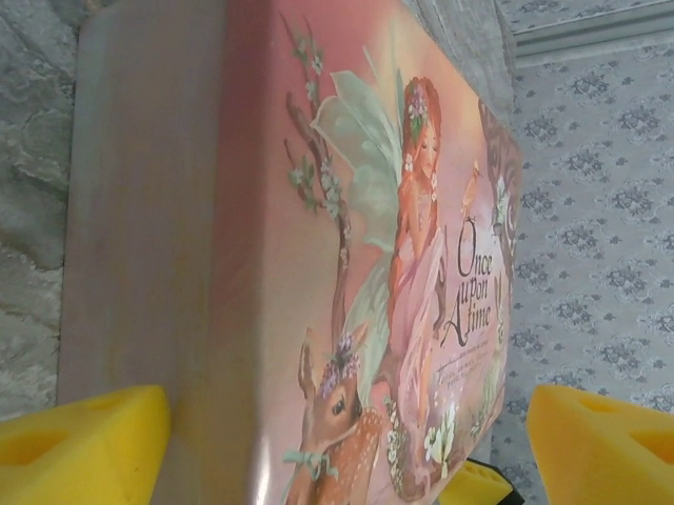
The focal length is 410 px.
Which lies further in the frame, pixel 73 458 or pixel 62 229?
pixel 62 229

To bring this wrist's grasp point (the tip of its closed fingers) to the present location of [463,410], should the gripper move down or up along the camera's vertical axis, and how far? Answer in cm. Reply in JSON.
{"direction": "down", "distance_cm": 4.3}

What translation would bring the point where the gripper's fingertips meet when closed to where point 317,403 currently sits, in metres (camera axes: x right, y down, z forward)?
(-0.007, 0.000, 0.004)

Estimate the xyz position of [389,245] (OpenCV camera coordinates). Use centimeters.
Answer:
(1.4, -0.2, 12.2)

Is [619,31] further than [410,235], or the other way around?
[619,31]

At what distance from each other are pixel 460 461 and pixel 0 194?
0.214 metres

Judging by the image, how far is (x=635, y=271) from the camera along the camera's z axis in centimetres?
59.9

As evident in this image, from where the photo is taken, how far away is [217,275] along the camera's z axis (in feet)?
0.279

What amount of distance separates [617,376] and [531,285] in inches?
7.03

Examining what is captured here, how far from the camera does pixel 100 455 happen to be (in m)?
0.070

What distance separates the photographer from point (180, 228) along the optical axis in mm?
93

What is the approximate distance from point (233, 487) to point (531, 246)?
0.684m

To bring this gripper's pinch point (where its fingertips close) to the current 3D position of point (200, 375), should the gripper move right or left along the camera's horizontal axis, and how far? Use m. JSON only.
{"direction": "left", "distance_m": 0.031}

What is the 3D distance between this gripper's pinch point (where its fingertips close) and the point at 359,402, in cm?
2.2

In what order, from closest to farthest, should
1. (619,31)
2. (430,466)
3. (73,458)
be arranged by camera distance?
(73,458)
(430,466)
(619,31)

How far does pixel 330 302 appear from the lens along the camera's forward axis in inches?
3.88

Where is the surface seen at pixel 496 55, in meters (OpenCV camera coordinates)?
(0.197, -0.253, 0.523)

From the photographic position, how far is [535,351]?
675mm

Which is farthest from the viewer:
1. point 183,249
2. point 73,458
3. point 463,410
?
point 463,410

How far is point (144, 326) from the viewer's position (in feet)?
0.330

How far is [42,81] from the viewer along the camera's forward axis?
0.119 metres

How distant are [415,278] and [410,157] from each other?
0.041m

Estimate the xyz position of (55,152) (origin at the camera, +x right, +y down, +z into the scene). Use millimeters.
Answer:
(-86, -30, 123)

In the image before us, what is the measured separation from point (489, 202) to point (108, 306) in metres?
0.179

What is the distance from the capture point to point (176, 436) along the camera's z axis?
0.091 meters

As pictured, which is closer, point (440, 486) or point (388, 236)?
point (388, 236)

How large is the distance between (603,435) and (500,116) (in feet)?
1.847
